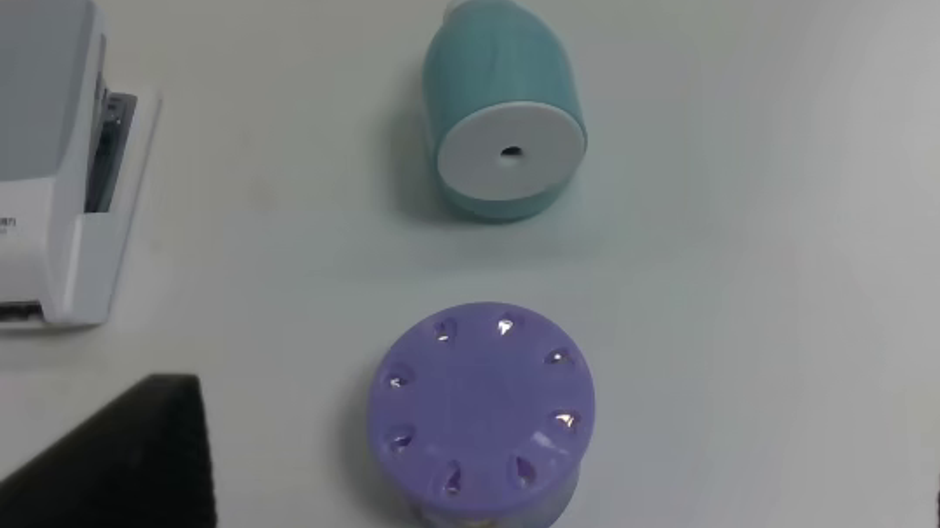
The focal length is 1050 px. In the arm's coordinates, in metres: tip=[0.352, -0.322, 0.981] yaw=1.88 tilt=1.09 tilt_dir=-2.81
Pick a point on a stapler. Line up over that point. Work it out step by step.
Stapler: pixel (51, 185)
Where the gripper would land: below the image
Offset right in the image ~ -0.201 m
Offset up in the image ~ 0.205 m
Image right, in the arm's axes = (cos(yaw), sin(yaw)) = (cos(1.88), sin(1.88)) = (-0.304, 0.953)
Image up, in the arm's axes = (-sin(yaw), cos(yaw)) = (-0.953, -0.304)
Move = offset right * image right + offset up * image up = -0.201 * (-0.304, 0.953) + 0.205 * (-0.953, -0.304) = (-0.134, -0.254) m
Target = tip + move = (0.352, -0.322) + (-0.134, -0.254) = (0.218, -0.576) m
Length of the move = sqrt((-0.134)**2 + (-0.254)**2) = 0.287 m
Lined up before moving (within 0.02 m)? 0.287 >= 0.02, so no
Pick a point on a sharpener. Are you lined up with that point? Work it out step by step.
Sharpener: pixel (503, 105)
Where the gripper would land: below the image
Offset right in the image ~ -0.030 m
Offset up in the image ~ 0.218 m
Image right, in the arm's axes = (cos(yaw), sin(yaw)) = (cos(1.88), sin(1.88)) = (-0.304, 0.953)
Image up, in the arm's axes = (-sin(yaw), cos(yaw)) = (-0.953, -0.304)
Move = offset right * image right + offset up * image up = -0.030 * (-0.304, 0.953) + 0.218 * (-0.953, -0.304) = (-0.199, -0.095) m
Target = tip + move = (0.352, -0.322) + (-0.199, -0.095) = (0.153, -0.417) m
Length of the move = sqrt((-0.199)**2 + (-0.095)**2) = 0.221 m
Lined up (within 0.02 m)? 0.221 >= 0.02, so no
